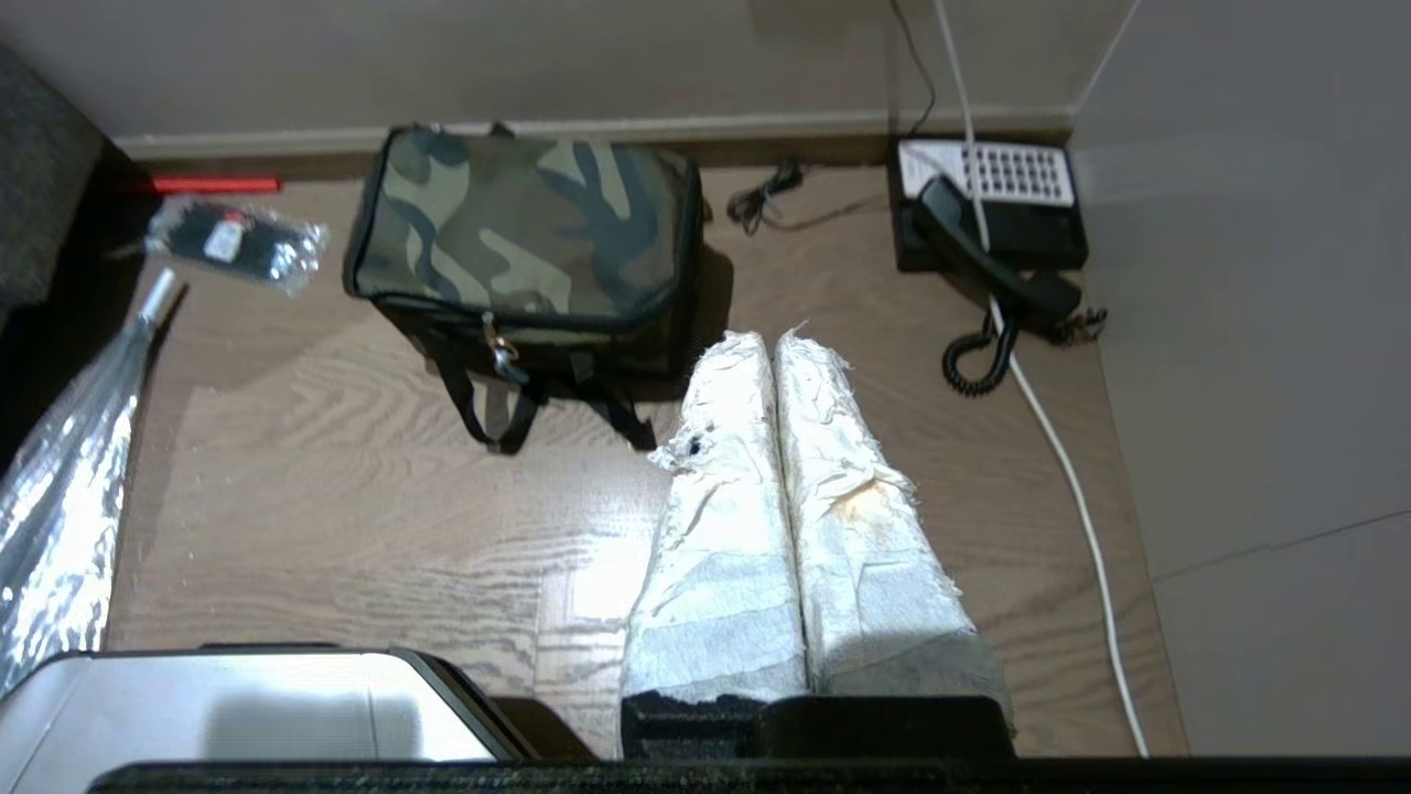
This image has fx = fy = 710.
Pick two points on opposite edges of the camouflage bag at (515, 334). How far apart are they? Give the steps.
Real span ≈ 32.6 cm
Edges: (504, 452), (534, 137)
Span in pixels = √((534 − 504)² + (452 − 137)²) = 316 px
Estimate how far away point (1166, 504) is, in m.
0.651
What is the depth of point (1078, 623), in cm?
66.9
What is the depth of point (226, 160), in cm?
88.1
